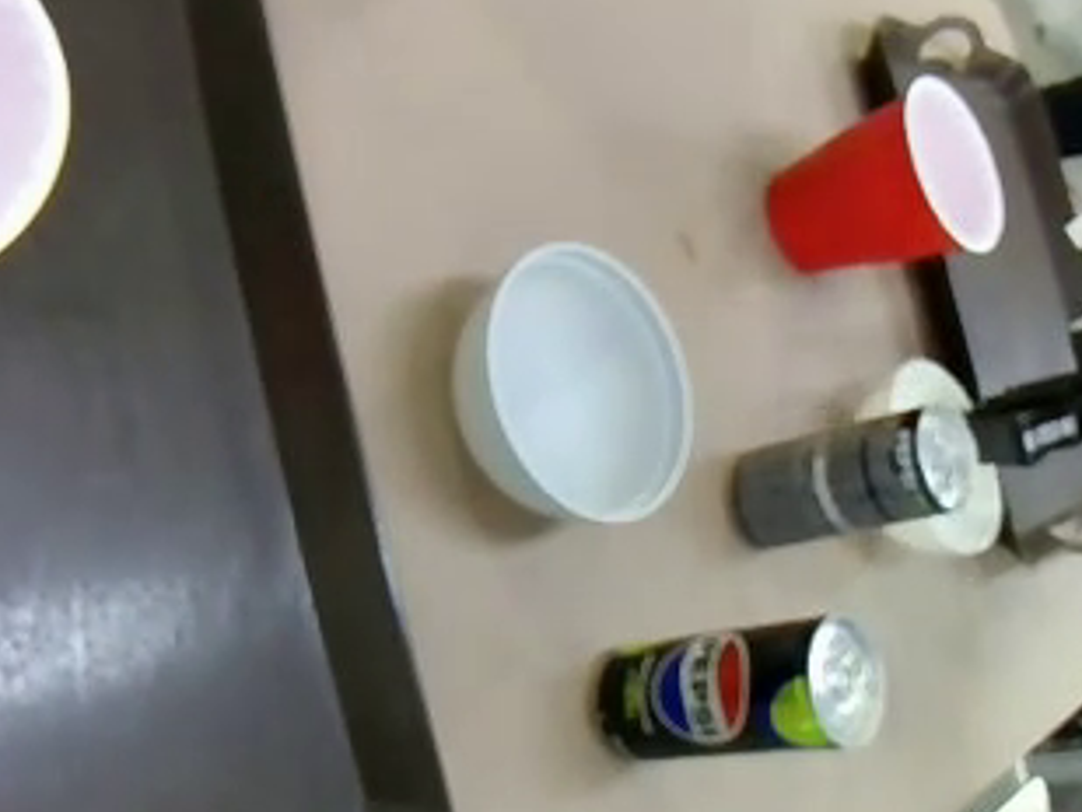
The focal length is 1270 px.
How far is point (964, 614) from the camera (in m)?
0.79
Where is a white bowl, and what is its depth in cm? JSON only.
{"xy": [576, 414], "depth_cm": 55.1}
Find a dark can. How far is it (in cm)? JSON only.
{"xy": [800, 680], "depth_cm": 46.0}
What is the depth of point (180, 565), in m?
0.40
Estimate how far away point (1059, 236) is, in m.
1.01
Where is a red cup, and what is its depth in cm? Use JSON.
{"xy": [894, 190], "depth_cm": 63.0}
